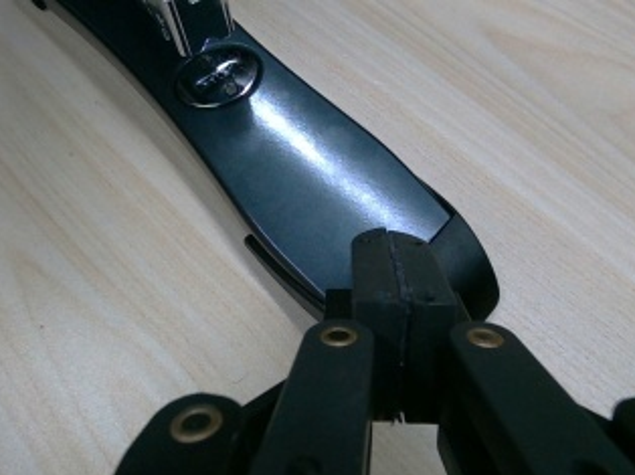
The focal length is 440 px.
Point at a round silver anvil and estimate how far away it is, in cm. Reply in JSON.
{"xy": [219, 77], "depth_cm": 13.8}
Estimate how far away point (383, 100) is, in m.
0.16
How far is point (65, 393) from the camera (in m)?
0.12
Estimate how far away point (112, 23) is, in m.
0.15
